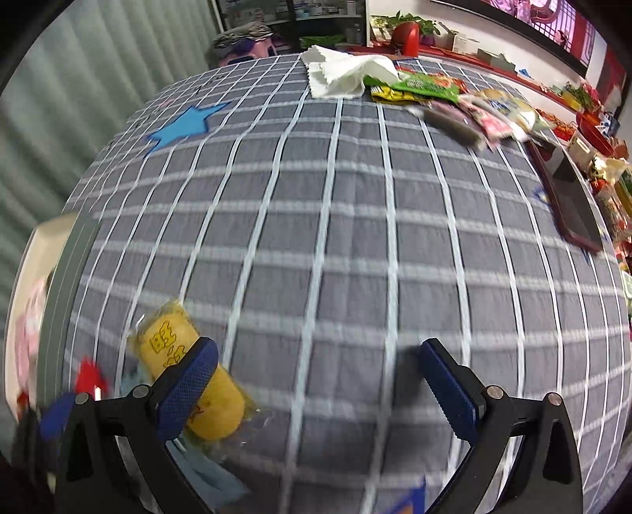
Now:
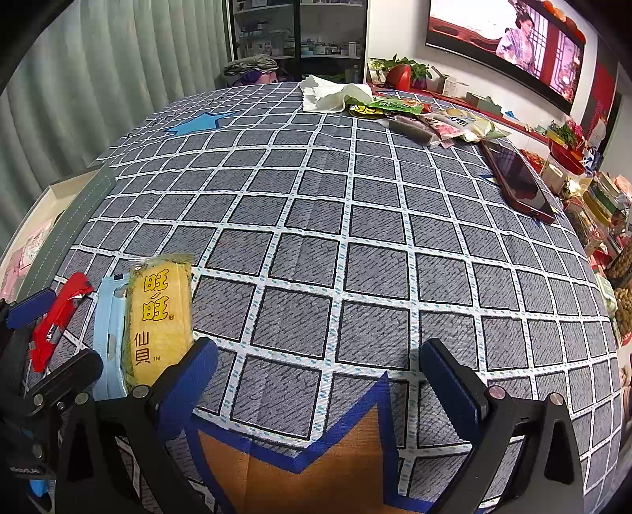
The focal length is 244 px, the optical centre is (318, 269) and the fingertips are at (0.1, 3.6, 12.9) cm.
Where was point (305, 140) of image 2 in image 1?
[322, 153]
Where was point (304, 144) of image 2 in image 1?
[322, 159]
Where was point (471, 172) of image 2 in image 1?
[524, 190]
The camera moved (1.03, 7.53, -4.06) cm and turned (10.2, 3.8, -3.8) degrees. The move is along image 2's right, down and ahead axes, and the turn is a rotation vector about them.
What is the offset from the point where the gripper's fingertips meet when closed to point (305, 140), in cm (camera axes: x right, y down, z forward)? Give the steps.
Match in image 1: (322, 153)
Lens distortion: too large to triangulate
Depth by eye ≈ 23.1 cm
Right of the camera ≈ -1.4 cm
Down from the camera ≈ -13.6 cm
Offset = (right, down, depth) - fingertips = (-1.4, -13.6, 23.1) - (0.1, 3.6, 12.9) = (-1.5, -17.2, 10.2) cm
If I closed now, would that point be between the fingertips? no
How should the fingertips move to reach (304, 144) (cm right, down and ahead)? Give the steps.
Match in image 1: (322, 159)
Lens distortion: too large to triangulate
Depth by eye ≈ 22.5 cm
Right of the camera ≈ -1.4 cm
Down from the camera ≈ -12.8 cm
Offset = (right, down, depth) - fingertips = (-1.4, -12.8, 22.5) - (0.1, 3.6, 12.9) = (-1.5, -16.4, 9.6) cm
If I closed now, would that point be between the fingertips? no
